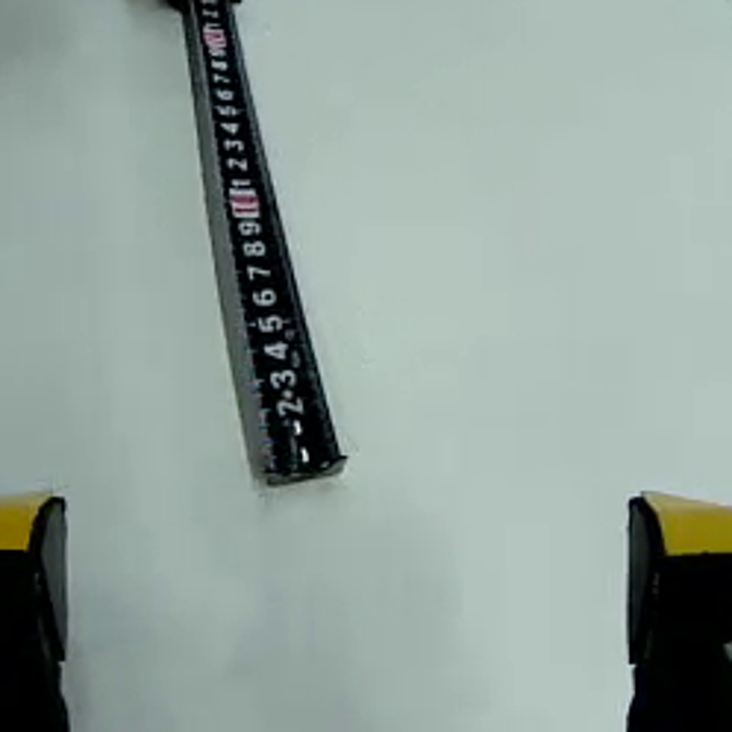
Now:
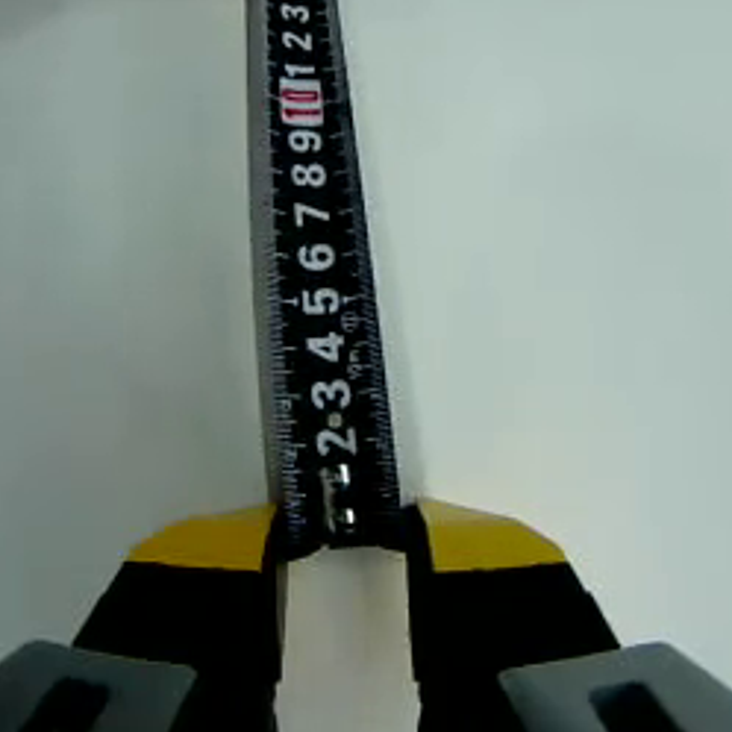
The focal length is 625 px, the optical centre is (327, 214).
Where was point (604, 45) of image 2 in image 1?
[417, 87]
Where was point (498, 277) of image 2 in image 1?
[350, 221]
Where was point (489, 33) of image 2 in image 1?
[340, 85]
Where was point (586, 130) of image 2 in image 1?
[405, 137]
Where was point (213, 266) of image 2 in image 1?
[171, 223]
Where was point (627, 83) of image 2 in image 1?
[434, 108]
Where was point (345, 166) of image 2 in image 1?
[251, 154]
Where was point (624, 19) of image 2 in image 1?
[433, 70]
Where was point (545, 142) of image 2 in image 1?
[377, 145]
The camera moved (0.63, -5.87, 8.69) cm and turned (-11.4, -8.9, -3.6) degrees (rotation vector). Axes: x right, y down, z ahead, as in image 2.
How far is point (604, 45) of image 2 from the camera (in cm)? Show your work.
In image 1: (417, 87)
Lens distortion: too large to triangulate
Depth by eye ≈ 17.2 cm
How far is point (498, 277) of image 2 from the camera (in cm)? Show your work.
In image 1: (350, 221)
Lens distortion: small
With the camera's turn undone = (350, 221) rotated by (11.4, 8.9, 3.6) degrees = (454, 99)
Disparity in y = 99 - 277 = -178 px
Pixels from centre = 99 - 214 = -115 px
Depth = (focal length × move down - pixels from centre × move ahead) / disparity = (625 × (-5.87) - (-115) × 8.69) / (-178) = (-3668.75 - (-999.35)) / (-178) = -2669.4 / (-178) = 15.0 cm
